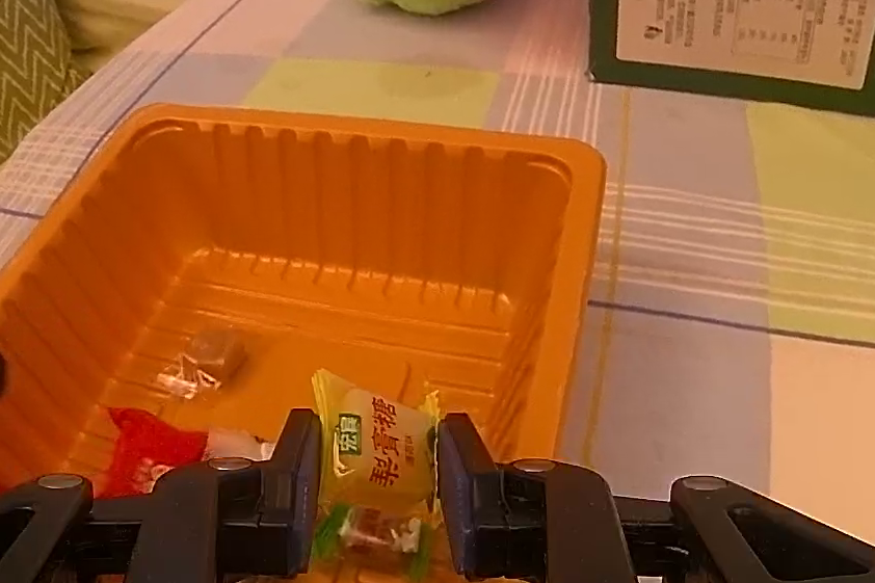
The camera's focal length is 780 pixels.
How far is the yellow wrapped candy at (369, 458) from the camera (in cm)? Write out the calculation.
Actual span ≈ 2.2 cm
Endpoints: (365, 509), (376, 394)
Span in pixels = √((376 - 365)² + (509 - 394)²) = 116 px
Depth = focal length · actual span / span in pixels = 780 · 2.2 / 116 = 14.8 cm
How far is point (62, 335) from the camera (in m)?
0.30
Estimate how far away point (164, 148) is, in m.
0.35
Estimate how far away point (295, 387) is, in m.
0.31
